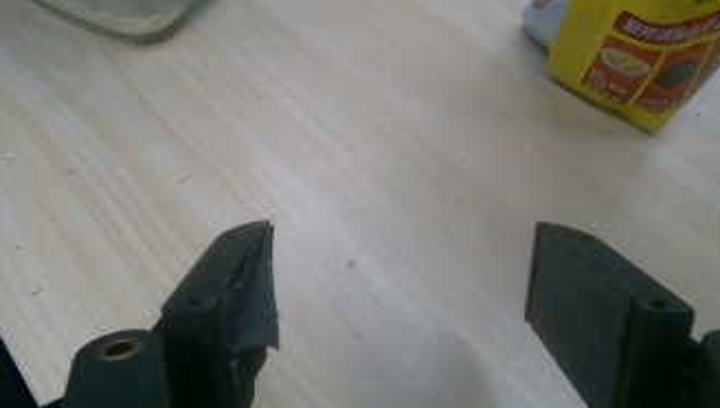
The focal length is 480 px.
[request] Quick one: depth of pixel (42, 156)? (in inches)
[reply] ~6.3 in
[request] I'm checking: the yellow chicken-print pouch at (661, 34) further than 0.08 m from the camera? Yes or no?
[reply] yes
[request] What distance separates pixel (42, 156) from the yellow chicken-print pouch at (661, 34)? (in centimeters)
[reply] ~19.9 cm
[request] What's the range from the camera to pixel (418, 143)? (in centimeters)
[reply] ~16.8 cm
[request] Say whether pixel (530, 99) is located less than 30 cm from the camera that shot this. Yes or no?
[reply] yes
